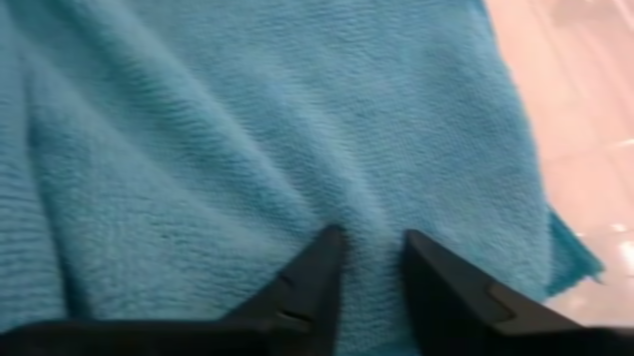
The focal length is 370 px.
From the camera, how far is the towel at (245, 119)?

approx. 12 cm

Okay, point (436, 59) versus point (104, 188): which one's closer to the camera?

point (104, 188)

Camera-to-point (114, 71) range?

approx. 11 cm

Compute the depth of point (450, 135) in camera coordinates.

approx. 12 cm

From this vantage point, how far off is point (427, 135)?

approx. 12 cm

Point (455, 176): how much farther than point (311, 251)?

approx. 3 cm

